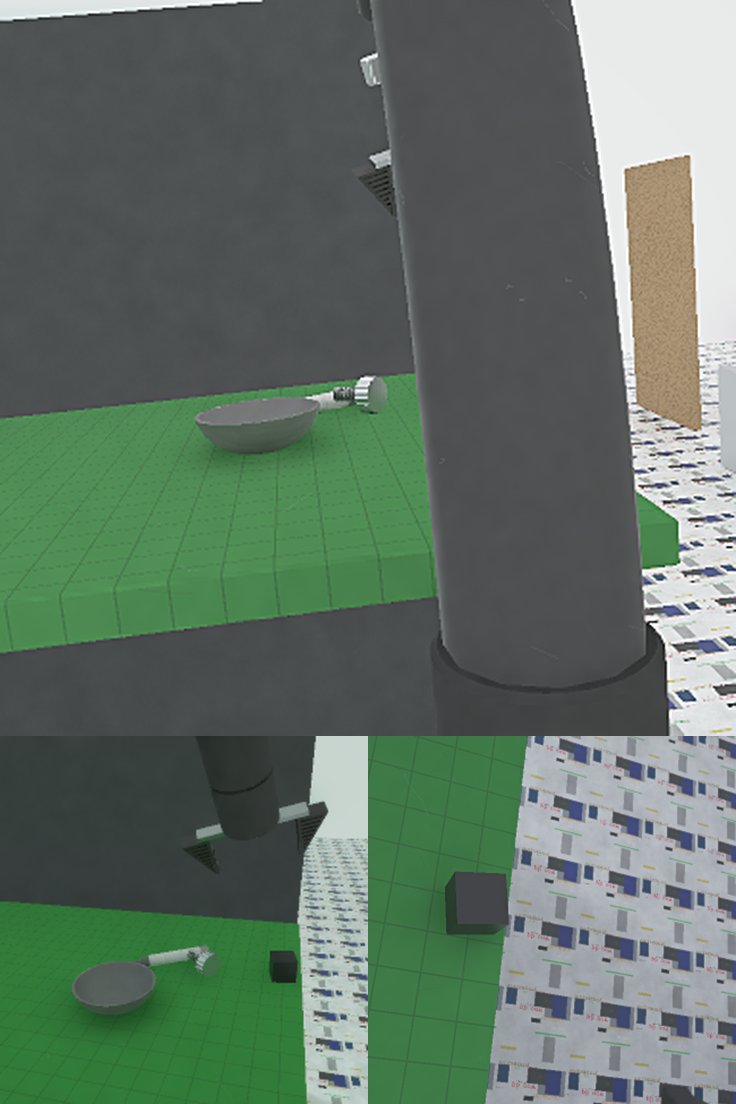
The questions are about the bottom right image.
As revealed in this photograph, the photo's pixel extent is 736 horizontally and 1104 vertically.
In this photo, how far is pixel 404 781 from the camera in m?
0.333

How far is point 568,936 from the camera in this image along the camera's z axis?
1.171 metres

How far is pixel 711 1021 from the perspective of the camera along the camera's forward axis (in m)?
1.289

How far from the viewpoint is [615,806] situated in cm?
132.6

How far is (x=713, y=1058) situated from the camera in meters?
1.265

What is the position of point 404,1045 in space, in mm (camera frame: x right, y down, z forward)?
(-97, 83, 291)

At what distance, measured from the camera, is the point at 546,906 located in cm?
116.5

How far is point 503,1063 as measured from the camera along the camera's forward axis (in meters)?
1.027

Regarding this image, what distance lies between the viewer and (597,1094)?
1.105m

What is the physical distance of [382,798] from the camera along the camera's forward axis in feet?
1.060
